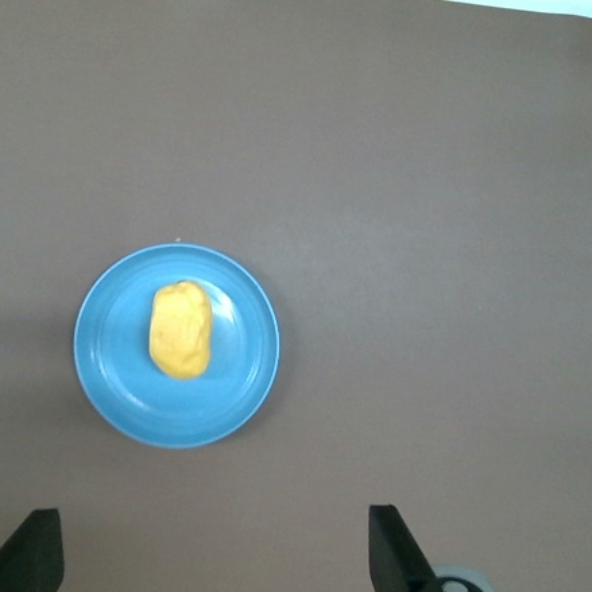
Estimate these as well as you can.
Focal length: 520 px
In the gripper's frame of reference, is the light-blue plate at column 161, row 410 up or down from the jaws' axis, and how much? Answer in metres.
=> Down: 0.066 m
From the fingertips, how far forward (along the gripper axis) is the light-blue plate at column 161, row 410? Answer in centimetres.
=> 35.1 cm
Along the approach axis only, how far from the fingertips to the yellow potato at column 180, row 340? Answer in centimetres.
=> 30.7 cm
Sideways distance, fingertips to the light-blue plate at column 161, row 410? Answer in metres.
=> Left: 0.074 m
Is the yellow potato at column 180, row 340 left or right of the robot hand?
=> Left
